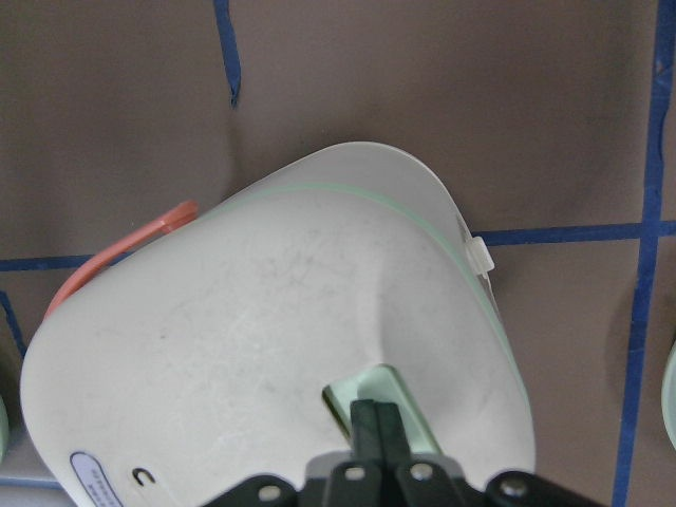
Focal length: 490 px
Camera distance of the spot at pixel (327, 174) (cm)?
18.8 cm
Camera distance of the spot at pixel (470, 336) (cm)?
14.9 cm
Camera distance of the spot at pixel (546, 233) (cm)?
30.6 cm
